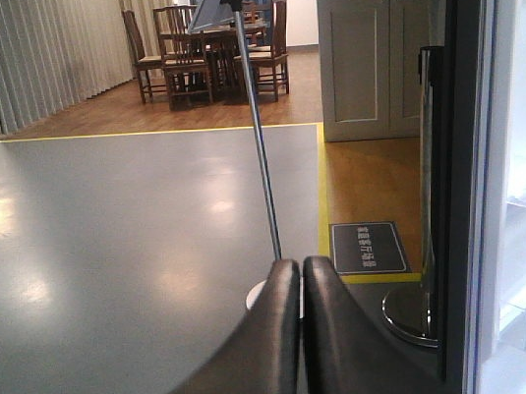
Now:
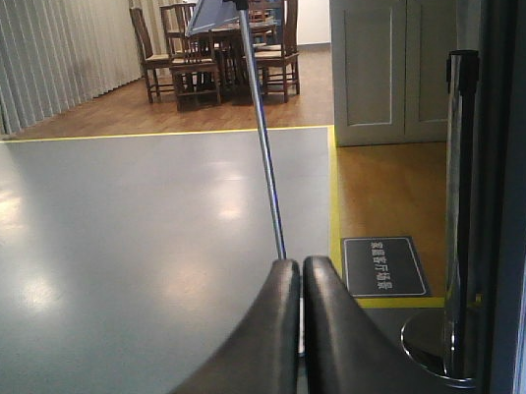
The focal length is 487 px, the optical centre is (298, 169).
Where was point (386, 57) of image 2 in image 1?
[371, 56]
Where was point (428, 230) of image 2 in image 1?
[410, 216]
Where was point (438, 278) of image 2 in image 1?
[417, 257]
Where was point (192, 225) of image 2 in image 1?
[188, 215]
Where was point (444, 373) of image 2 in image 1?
[422, 336]
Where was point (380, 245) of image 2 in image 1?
[366, 229]
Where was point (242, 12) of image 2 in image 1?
[237, 14]
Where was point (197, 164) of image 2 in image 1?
[191, 160]
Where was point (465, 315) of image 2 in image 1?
[439, 285]
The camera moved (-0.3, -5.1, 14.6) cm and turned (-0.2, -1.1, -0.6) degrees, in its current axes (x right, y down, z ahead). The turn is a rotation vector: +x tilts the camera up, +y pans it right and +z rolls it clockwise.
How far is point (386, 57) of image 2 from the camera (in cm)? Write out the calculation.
Match in image 1: (371, 56)
Lens distortion: small
Without the rotation = (371, 56) rotated by (0.2, 1.1, 0.6) degrees = (382, 55)
Parallax in x = 382 - 386 = -4 px, too small to triangulate
Estimated depth: about 328.3 cm
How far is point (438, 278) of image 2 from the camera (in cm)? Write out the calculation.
Match in image 1: (417, 257)
Lens distortion: small
Without the rotation = (417, 257) rotated by (0.2, 1.1, 0.6) degrees = (426, 257)
Parallax in y = 257 - 278 = -21 px
Pixels from centre = 257 - 169 = 88 px
Depth = (focal length * move down - pixels from centre * move ahead) / parallax = (487 * (-5.1) - 88 * 14.6) / (-21) = (-2483.7 - 1284.8) / (-21) = -3768.5 / (-21) = 179.5 cm
